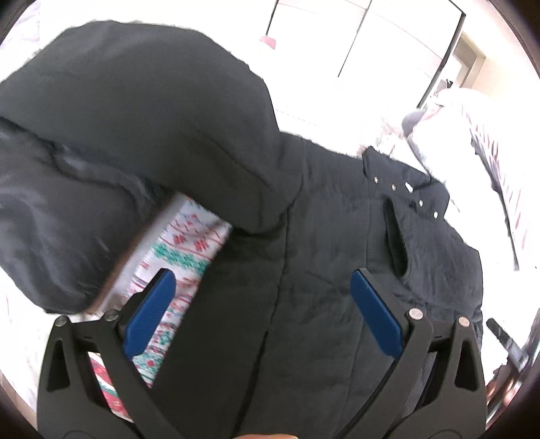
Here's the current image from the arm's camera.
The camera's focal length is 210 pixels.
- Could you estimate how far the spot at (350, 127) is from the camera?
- 54.2cm.
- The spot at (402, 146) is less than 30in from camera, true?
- Yes
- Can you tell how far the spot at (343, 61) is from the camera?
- That's 142.0cm.
